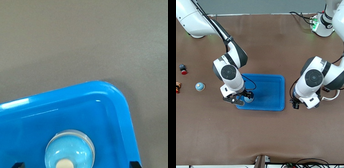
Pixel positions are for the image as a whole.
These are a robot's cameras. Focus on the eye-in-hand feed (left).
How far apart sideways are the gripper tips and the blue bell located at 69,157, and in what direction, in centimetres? Roughly 1.1 centimetres to the left.
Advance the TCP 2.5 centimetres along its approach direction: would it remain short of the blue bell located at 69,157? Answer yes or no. yes
